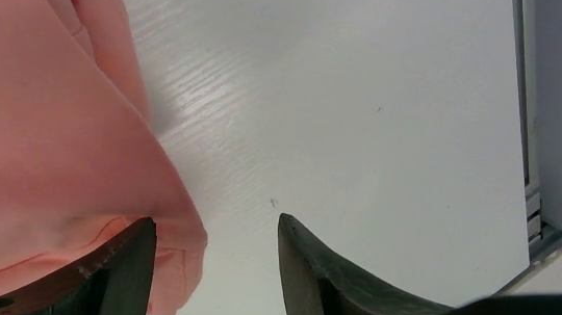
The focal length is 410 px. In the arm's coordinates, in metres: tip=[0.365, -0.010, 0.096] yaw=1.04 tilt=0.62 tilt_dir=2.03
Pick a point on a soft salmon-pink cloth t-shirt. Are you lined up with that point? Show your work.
Soft salmon-pink cloth t-shirt: pixel (31, 156)
Where the gripper would land if lowered vertically: (171, 166)
Gap right in the picture ≈ -0.060 m
Gap up in the picture ≈ 0.022 m
Picture right, in the arm's axes = (cos(yaw), sin(yaw)) = (cos(1.04), sin(1.04)) = (0.506, 0.862)
Picture up, in the arm's axes = (-sin(yaw), cos(yaw)) = (-0.862, 0.506)
Move = gap right × picture right + gap up × picture up = -0.060 × (0.506, 0.862) + 0.022 × (-0.862, 0.506) = (-0.049, -0.041) m
Goal = tip + move = (0.365, -0.010) + (-0.049, -0.041) = (0.316, -0.051) m
Distance to move = √((-0.049)² + (-0.041)²) = 0.064 m
Lined up (within 0.02 m)? 0.064 ≥ 0.02, so no
